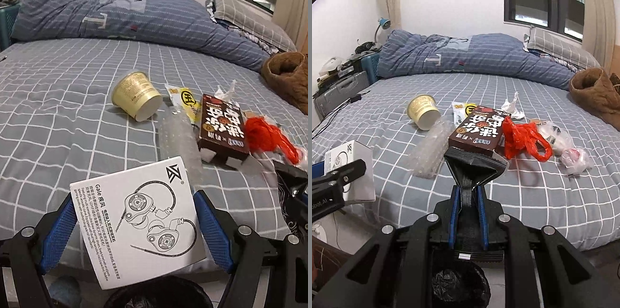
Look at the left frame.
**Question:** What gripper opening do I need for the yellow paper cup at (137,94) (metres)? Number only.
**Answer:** 0.070

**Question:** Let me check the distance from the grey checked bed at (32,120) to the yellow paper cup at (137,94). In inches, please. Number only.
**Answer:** 7.8

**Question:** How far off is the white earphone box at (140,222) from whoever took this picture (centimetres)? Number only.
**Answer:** 9.8

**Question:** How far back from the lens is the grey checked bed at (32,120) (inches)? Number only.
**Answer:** 11.9

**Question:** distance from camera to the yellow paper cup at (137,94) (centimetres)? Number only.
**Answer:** 30.3

